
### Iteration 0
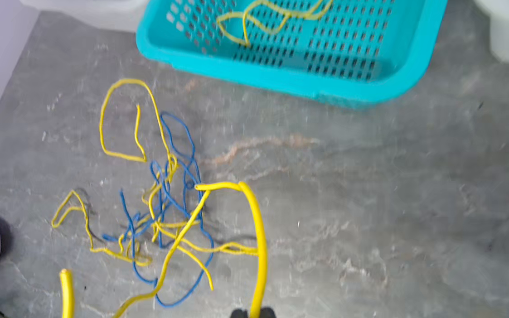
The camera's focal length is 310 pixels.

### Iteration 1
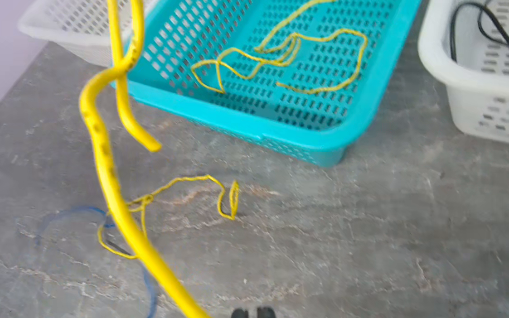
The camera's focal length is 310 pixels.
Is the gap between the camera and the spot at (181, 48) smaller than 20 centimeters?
no
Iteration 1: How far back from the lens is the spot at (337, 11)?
The spot at (337, 11) sits about 38.7 centimeters away.
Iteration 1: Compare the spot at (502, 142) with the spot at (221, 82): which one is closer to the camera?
The spot at (502, 142) is closest.
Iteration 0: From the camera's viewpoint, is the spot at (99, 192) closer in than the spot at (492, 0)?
no
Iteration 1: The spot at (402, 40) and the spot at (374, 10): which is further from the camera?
The spot at (374, 10).
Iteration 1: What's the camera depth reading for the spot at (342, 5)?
39.0 centimeters or so.
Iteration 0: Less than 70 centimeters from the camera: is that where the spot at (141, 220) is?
yes
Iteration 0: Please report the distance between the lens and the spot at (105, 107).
Around 44.6 centimeters.
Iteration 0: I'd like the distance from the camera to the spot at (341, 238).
Somewhere near 28.4 centimeters.
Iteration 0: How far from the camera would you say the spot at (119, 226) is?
37.9 centimeters from the camera.
